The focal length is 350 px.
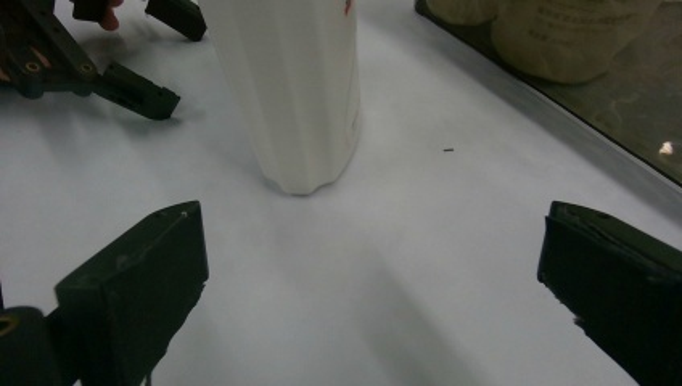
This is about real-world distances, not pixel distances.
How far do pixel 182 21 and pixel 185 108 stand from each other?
77mm

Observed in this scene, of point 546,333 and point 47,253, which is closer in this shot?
point 546,333

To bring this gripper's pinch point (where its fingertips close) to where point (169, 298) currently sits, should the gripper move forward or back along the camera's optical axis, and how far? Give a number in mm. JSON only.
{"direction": "back", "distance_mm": 42}

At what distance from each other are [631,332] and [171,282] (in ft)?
0.293

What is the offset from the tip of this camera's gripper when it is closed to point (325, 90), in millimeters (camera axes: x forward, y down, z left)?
(24, -46, 14)

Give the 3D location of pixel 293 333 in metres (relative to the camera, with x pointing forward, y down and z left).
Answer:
(0.151, 0.061, 0.020)

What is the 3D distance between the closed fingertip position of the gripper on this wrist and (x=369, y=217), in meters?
0.067

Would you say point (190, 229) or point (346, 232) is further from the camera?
point (346, 232)

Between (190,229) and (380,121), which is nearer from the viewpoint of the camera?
(190,229)

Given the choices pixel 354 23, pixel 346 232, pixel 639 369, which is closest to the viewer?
pixel 639 369

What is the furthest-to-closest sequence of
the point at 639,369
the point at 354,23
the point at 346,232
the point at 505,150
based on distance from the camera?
the point at 505,150
the point at 346,232
the point at 354,23
the point at 639,369

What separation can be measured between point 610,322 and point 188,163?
202 millimetres

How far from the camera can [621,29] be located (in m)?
0.173

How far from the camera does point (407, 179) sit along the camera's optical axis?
18.9 centimetres

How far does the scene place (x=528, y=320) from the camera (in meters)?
0.148

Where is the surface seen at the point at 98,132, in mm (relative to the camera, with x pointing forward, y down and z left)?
(223, -38, 155)

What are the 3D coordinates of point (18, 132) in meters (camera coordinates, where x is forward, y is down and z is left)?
(0.227, -0.039, 0.210)

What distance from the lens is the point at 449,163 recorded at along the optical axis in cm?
19.3

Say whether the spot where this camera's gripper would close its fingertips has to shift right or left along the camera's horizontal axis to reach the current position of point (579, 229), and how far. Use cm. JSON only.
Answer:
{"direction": "right", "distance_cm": 4.2}

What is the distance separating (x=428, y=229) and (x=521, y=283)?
0.155 feet

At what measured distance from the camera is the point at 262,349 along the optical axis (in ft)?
0.484

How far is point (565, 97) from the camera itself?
0.664 ft

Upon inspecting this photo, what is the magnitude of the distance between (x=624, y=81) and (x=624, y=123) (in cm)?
2.1

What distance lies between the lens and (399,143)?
0.203 m

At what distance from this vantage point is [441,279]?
0.159 meters

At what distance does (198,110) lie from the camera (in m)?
0.228

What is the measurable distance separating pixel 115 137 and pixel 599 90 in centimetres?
28.4
